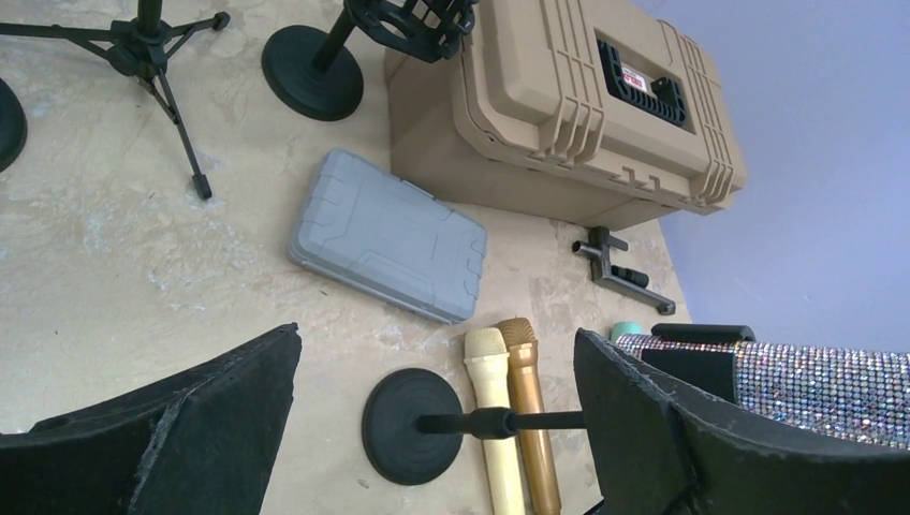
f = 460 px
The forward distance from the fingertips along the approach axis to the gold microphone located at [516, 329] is 208 millimeters.
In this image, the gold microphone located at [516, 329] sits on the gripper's right.
